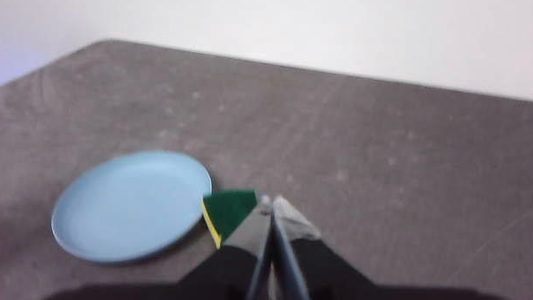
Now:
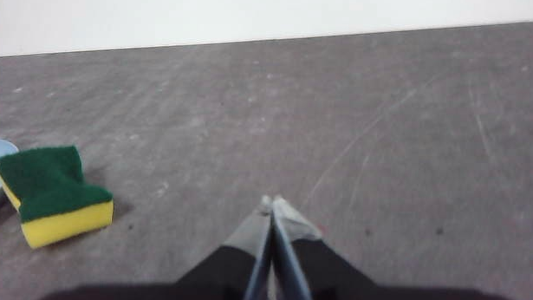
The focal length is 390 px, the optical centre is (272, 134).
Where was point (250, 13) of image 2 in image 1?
[402, 56]
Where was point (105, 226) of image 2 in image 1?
hidden
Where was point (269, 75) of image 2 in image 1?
[410, 135]
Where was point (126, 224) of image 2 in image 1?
hidden
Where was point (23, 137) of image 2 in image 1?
[205, 153]
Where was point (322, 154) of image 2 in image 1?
[454, 251]
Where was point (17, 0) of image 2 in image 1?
[201, 8]
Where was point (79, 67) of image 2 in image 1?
[242, 79]
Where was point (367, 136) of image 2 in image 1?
[500, 242]
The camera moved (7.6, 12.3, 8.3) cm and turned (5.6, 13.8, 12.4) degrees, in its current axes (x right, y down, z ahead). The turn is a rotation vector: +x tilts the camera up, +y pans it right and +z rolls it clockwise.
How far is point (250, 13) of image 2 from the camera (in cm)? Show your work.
In image 1: (402, 56)
Lens distortion: small
Corrected for the turn = (402, 56) rotated by (-5.6, -13.8, -12.4) degrees = (289, 83)
Disparity in y = 83 - 13 = 70 px
Pixels from centre = 83 - 134 = -51 px
Depth = (focal length * move down - pixels from centre * move ahead) / disparity = (390 * 12.3 - (-51) * 8.3) / 70 = (4797 - (-423.3)) / 70 = 5220.3 / 70 = 74.6 cm
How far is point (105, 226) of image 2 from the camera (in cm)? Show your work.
In image 1: hidden, so can't triangulate
Depth ≈ 33.5 cm
